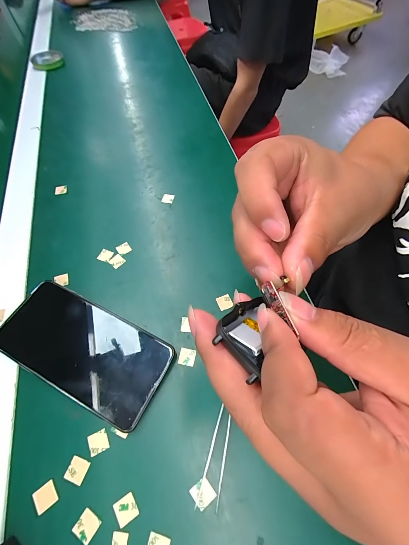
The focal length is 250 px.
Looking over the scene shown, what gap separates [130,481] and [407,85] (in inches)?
18.15

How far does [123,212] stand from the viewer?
1.086ft

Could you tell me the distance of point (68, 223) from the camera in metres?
0.321

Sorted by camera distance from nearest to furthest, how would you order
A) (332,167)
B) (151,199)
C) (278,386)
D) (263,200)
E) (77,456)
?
1. (278,386)
2. (263,200)
3. (332,167)
4. (77,456)
5. (151,199)

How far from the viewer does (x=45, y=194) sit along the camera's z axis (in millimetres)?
346

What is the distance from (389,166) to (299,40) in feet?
2.342

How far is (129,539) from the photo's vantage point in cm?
17.8

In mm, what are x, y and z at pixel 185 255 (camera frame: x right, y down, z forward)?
(-23, -20, 294)

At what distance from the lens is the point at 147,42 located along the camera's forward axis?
608mm

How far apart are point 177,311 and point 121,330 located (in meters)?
0.058

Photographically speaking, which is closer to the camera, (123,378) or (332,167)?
(332,167)

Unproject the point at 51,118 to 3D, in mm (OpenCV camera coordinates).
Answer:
(-278, -280, 448)

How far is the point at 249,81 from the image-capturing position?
0.661m

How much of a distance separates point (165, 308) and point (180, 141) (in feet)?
0.963

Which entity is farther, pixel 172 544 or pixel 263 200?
pixel 172 544

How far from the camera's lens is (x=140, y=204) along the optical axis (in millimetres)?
340

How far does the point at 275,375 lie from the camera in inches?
3.59

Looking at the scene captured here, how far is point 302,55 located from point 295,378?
3.123 ft

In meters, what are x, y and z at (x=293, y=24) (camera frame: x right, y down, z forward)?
(0.224, -0.624, 0.621)

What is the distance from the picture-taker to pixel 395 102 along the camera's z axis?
27.7 centimetres

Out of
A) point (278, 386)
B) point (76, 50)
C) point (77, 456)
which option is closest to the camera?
point (278, 386)

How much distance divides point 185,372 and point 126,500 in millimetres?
100

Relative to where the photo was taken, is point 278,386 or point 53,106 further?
point 53,106
